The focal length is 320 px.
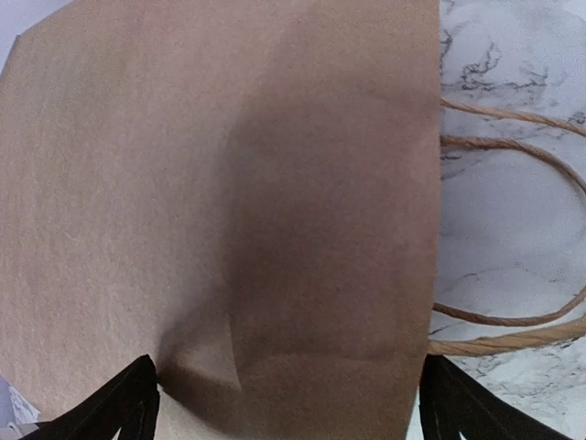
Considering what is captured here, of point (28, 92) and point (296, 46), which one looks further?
point (28, 92)

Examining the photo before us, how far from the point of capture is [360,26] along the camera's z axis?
0.12 m

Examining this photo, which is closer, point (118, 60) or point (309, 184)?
point (309, 184)

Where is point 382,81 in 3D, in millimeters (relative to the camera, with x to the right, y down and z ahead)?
(40, -56, 117)

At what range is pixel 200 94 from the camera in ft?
0.42

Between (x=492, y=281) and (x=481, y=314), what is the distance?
0.052ft

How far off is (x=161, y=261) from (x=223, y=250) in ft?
0.09

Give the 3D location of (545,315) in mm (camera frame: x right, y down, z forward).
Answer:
(118, 44, 105)

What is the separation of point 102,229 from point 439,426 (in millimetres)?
156

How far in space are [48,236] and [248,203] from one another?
0.12m

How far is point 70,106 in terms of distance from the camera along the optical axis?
0.15 meters

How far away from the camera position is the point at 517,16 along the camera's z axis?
118mm

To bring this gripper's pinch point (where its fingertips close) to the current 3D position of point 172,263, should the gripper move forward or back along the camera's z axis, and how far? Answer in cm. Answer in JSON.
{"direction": "forward", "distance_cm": 2.6}

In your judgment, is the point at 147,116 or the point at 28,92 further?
the point at 28,92

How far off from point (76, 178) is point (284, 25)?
0.415 ft

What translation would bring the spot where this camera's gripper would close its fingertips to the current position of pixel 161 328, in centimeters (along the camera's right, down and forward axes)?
(-5.0, -0.8, 2.1)

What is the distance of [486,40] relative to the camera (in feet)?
0.42

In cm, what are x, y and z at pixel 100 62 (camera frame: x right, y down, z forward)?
(-10.6, -8.9, 14.5)

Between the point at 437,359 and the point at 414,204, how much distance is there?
0.06 m

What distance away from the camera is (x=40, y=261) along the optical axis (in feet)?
0.45

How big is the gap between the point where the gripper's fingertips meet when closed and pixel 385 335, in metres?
0.04

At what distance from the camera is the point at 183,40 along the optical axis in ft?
0.43

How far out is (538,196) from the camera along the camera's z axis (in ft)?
0.37

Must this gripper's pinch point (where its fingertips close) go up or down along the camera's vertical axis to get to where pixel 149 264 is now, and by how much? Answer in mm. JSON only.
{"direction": "up", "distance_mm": 33}

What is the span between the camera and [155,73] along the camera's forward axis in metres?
0.13
